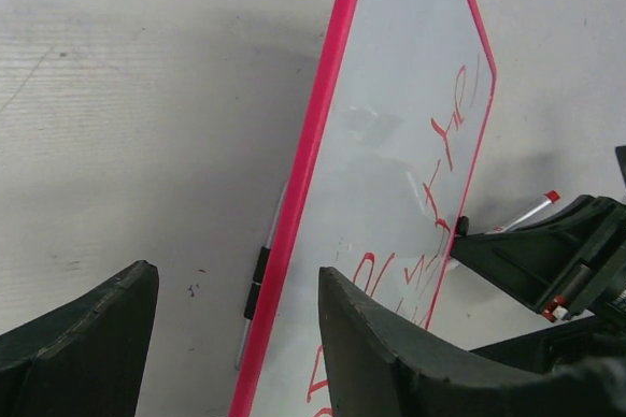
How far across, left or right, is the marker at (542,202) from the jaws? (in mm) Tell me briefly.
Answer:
About 292 millimeters to the right.
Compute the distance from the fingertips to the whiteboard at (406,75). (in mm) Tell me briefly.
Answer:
126 millimeters in a straight line.
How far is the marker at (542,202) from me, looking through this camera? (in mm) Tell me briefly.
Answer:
Around 458 millimeters.
